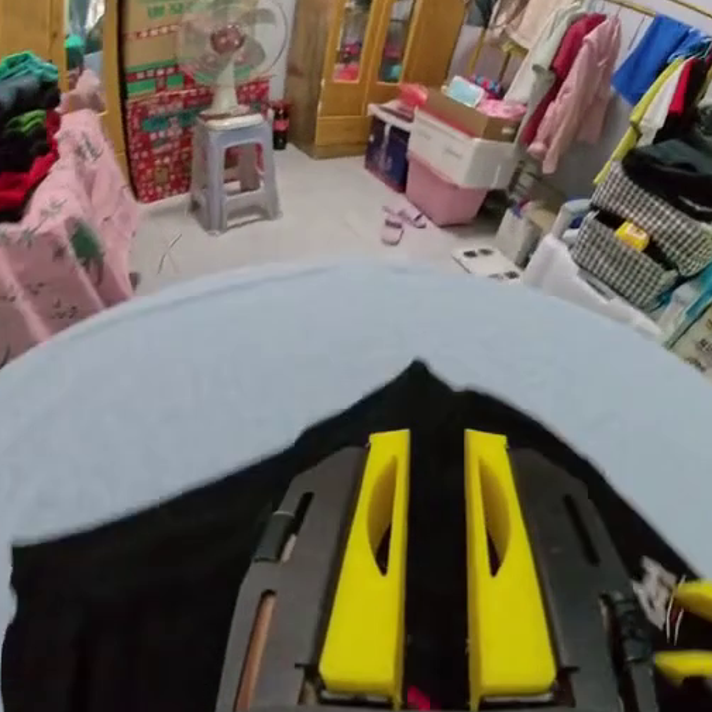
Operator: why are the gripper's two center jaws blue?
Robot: They aren't blue, they're yellow.
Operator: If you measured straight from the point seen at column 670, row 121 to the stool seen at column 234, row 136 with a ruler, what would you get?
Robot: roughly 1.51 metres
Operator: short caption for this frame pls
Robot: Yellow gripper jaws over black fabric in a cluttered room
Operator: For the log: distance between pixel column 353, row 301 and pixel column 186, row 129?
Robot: roughly 1.88 metres
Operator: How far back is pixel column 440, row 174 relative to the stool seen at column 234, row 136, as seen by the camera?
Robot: roughly 0.25 metres
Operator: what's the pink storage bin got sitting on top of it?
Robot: a white box or bin
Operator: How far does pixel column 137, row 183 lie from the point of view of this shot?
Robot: roughly 1.77 metres
